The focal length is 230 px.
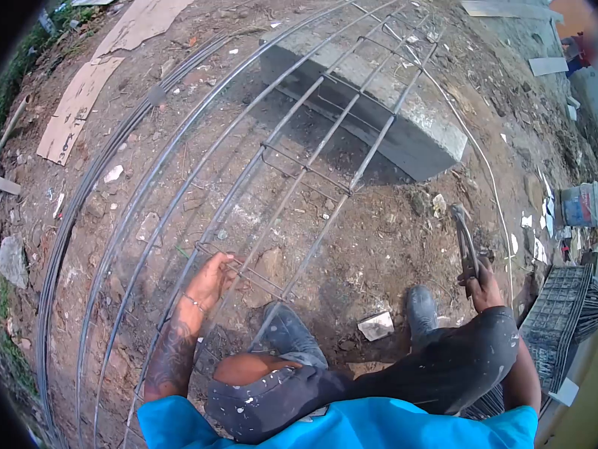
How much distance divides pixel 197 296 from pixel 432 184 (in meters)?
0.732

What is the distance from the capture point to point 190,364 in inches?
11.74

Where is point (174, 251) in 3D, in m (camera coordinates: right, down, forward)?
(-0.346, 0.073, 0.567)

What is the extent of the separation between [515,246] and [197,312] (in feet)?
4.089

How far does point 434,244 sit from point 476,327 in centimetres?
44.9

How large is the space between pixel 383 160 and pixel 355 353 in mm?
582

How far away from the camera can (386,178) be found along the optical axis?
0.646 meters

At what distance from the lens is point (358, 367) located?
1.928ft

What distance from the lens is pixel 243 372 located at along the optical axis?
197 mm

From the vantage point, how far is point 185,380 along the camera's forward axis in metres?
0.270

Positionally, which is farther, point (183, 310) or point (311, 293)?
point (311, 293)

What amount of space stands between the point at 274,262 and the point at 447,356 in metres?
0.435

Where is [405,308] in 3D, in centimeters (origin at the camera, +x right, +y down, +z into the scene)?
(32.7, 26.2, 62.3)

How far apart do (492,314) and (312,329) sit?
0.467 metres

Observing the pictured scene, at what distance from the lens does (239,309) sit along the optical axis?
565 mm

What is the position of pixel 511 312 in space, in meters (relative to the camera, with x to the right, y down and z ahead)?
(0.290, 0.122, 0.196)

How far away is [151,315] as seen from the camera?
54.6 centimetres

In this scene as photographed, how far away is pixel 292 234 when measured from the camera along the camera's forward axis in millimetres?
608

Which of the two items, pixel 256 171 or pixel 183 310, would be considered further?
pixel 256 171

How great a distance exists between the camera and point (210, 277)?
34.4 cm
